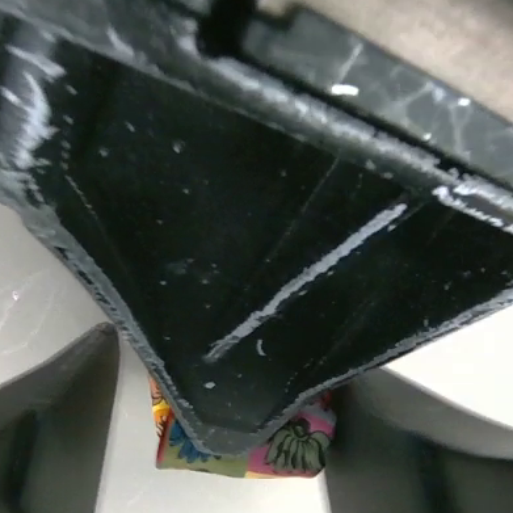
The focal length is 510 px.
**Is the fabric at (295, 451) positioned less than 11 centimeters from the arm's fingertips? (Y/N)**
Y

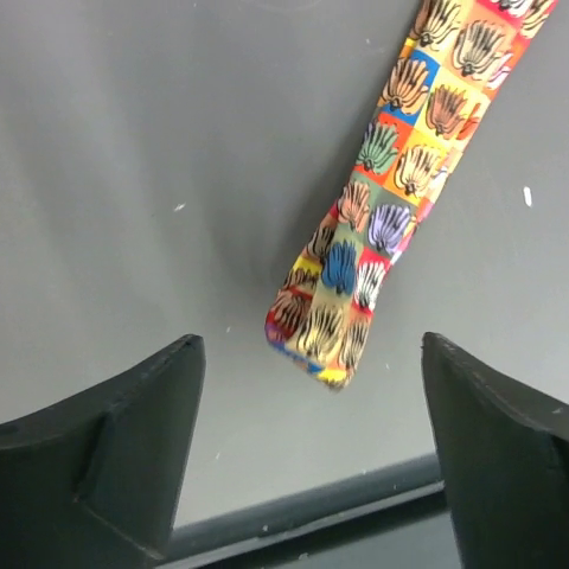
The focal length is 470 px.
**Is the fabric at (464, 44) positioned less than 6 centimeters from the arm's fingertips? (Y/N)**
N

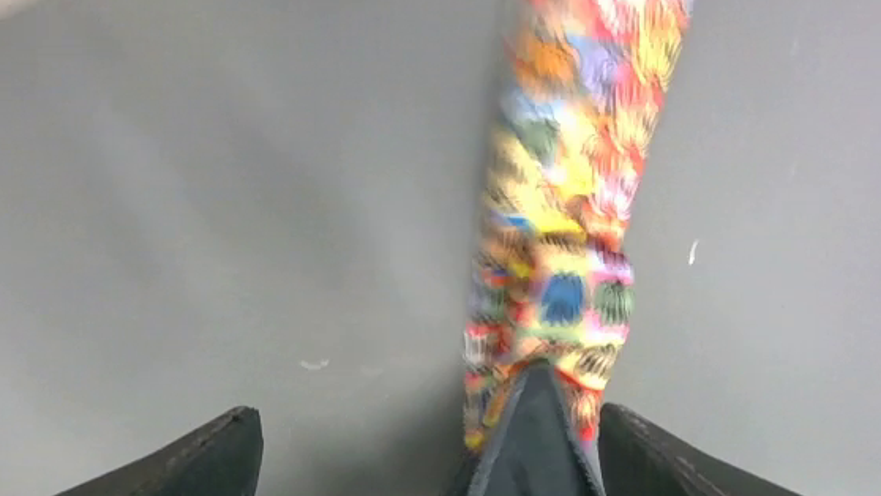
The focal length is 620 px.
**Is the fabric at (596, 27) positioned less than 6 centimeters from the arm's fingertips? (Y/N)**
N

